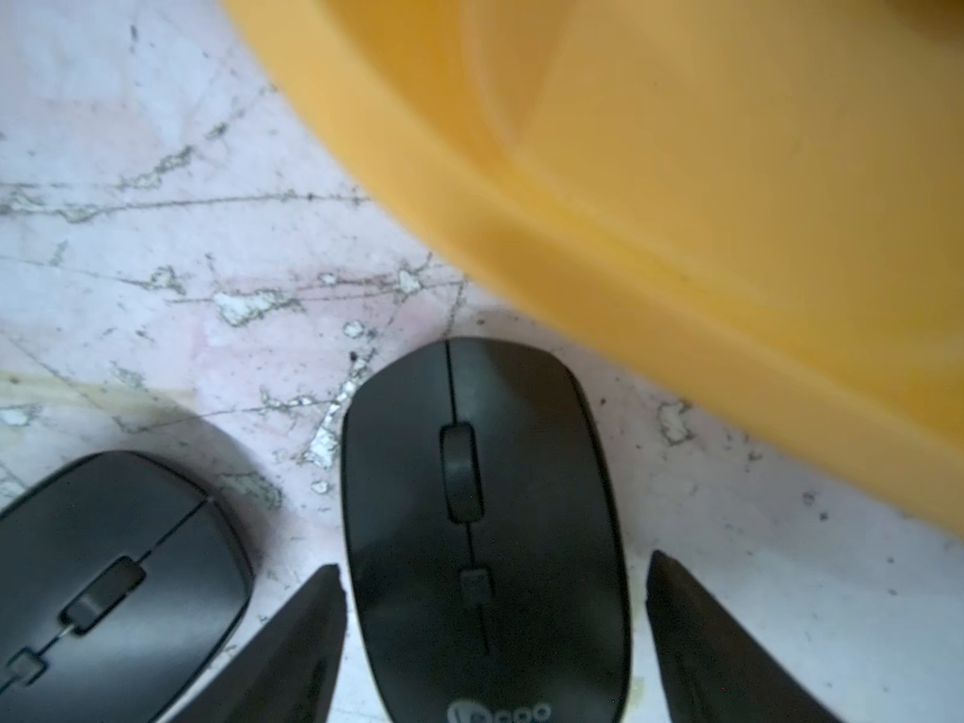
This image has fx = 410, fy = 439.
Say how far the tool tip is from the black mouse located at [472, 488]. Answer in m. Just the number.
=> 0.028
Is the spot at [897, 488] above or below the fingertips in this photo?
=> above
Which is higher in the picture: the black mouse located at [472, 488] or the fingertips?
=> the black mouse located at [472, 488]
